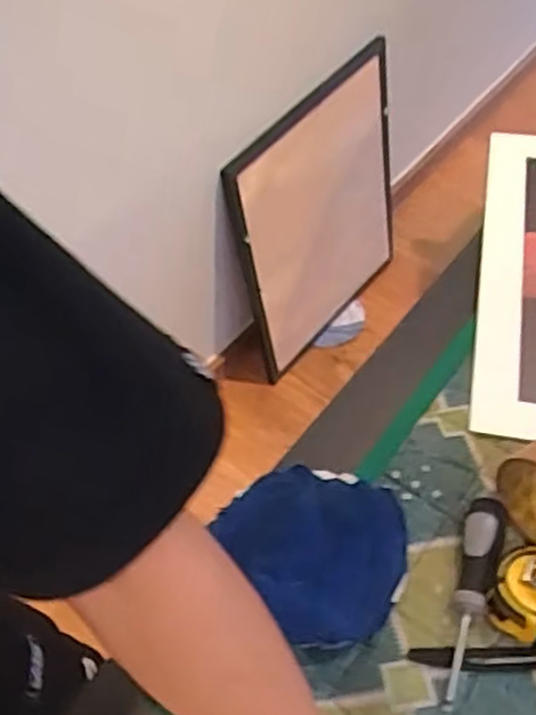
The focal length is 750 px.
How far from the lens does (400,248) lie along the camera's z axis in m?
1.97

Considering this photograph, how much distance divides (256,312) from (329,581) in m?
1.05

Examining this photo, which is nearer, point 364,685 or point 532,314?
point 364,685

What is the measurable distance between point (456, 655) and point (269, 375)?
1.14 m

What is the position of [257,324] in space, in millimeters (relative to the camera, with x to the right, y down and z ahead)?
(-26, -61, 1592)

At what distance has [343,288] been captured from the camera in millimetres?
1749

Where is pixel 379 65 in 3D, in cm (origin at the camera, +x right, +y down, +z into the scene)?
(19.5, -51.6, 145.0)

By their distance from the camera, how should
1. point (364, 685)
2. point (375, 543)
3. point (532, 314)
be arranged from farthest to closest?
point (532, 314) → point (375, 543) → point (364, 685)

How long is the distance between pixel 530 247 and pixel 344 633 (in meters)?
0.45

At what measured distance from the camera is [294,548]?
569 millimetres

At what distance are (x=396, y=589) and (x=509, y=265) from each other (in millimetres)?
368

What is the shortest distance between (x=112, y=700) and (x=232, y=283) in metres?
1.09

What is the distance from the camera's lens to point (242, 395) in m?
1.65

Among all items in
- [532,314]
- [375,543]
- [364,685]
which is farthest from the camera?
[532,314]

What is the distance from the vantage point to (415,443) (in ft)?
2.13

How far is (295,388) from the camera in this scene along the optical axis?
1.65 metres

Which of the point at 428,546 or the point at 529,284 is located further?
the point at 529,284

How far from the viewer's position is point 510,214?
0.83m

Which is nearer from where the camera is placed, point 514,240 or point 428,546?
point 428,546

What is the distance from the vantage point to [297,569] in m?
0.56

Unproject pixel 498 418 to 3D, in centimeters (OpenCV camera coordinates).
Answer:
(19.9, 5.6, 67.0)

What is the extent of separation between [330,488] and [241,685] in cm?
28.6

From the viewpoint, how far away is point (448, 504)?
2.028 ft
